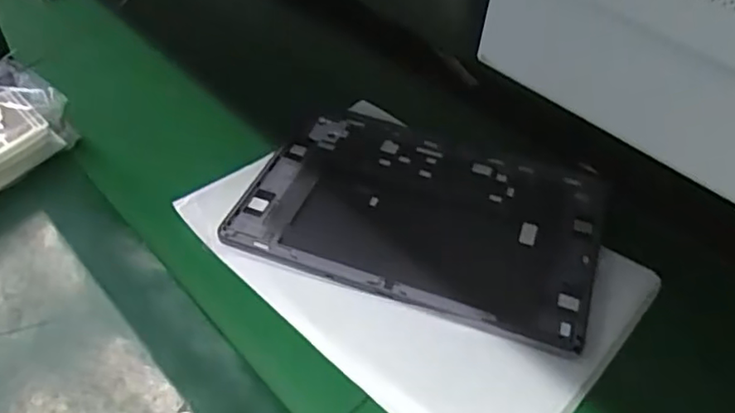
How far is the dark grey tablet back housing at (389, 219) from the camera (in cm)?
50.1
